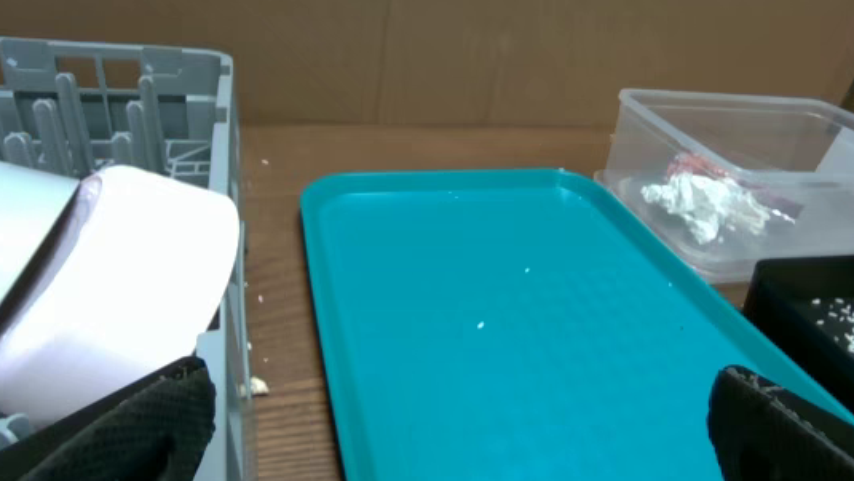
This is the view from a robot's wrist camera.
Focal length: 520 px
### Depth reading at the teal tray @ (532,339)?
A) 58 centimeters B) 96 centimeters C) 160 centimeters D) 35 centimeters
D

### In the left-right direction, how far is the teal tray @ (532,339) from the fingers?
A) left by 5 centimeters B) right by 5 centimeters
B

